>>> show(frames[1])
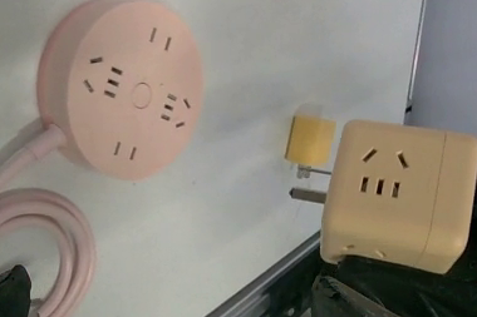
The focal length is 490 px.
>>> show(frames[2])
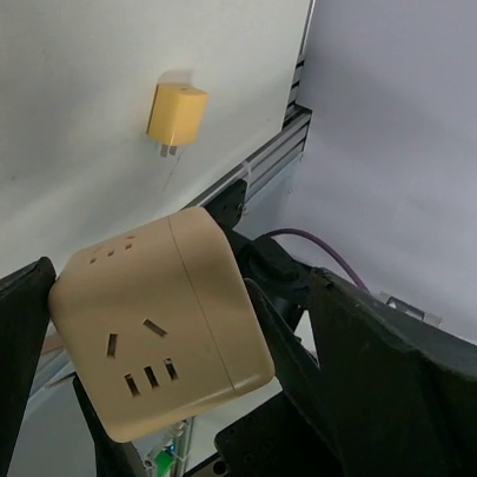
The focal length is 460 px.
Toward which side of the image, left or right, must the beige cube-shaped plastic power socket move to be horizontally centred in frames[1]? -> left
